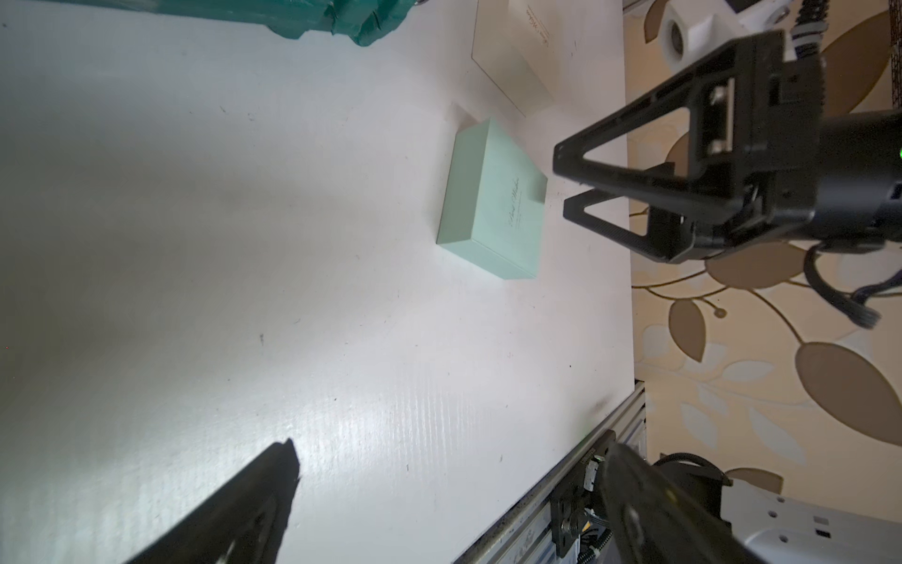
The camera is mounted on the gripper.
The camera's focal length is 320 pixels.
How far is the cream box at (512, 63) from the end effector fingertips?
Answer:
Approx. 295 mm.
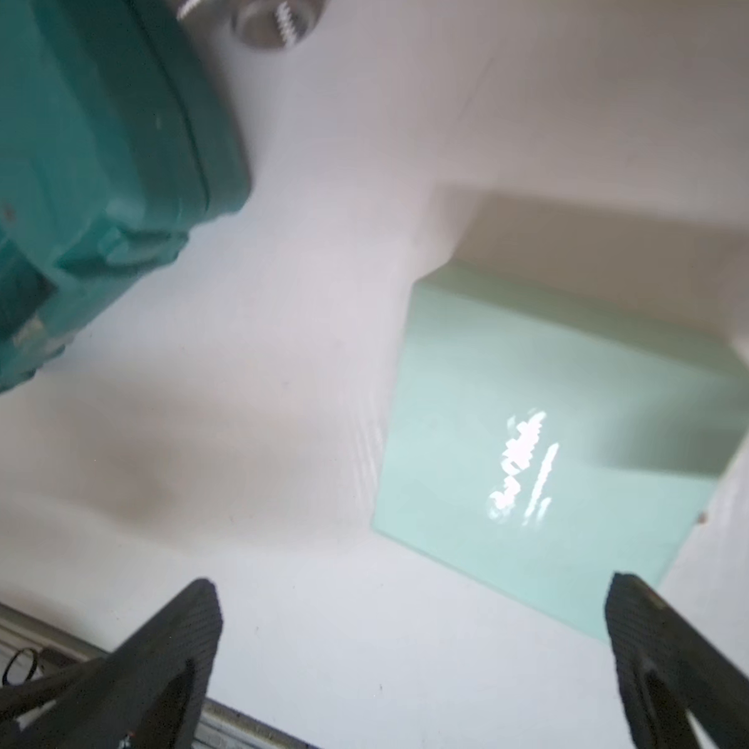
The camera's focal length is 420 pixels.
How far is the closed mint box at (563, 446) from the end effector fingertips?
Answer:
Approx. 60 mm.
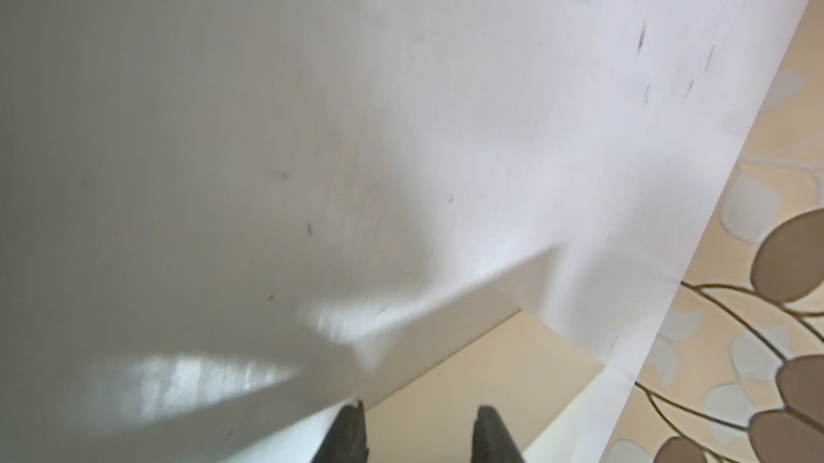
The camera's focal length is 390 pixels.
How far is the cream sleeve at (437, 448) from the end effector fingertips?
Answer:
Approx. 15 mm.
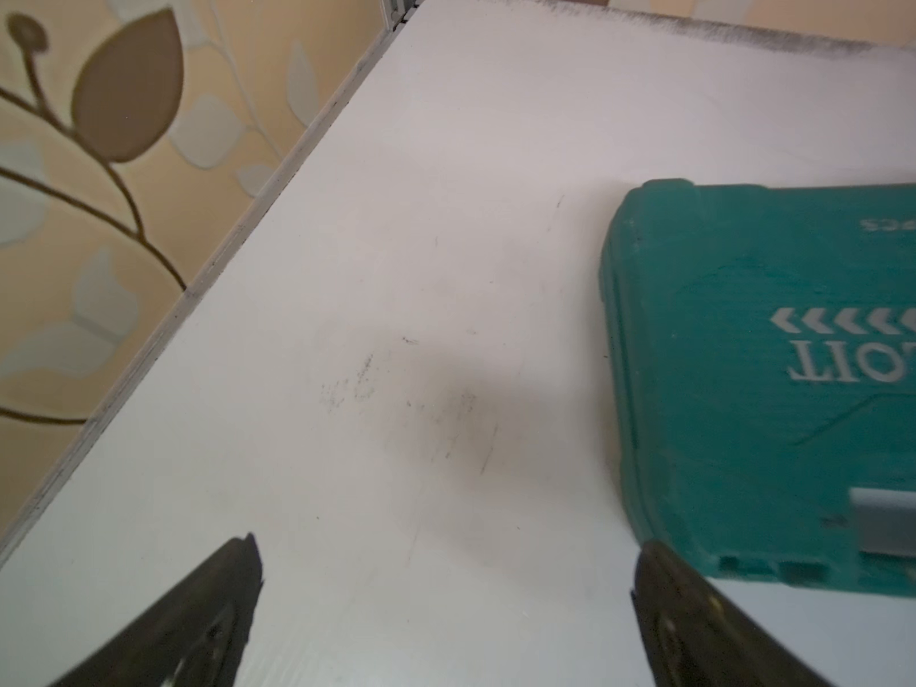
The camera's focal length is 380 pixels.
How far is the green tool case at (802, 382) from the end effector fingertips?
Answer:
Approx. 180 mm.
